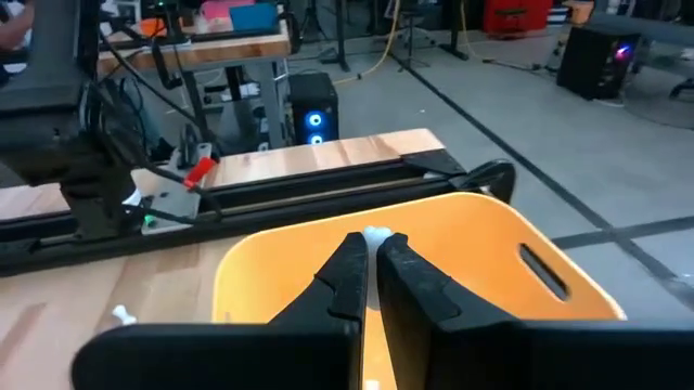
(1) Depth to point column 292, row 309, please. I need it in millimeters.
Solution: ~62 millimeters
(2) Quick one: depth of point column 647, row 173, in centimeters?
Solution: ~192.8 centimeters
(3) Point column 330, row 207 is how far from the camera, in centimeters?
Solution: ~36.8 centimeters
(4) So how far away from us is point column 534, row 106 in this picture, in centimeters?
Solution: ~283.4 centimeters
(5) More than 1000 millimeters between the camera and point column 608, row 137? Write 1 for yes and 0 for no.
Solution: 1
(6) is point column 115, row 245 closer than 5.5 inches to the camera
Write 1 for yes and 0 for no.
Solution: 0
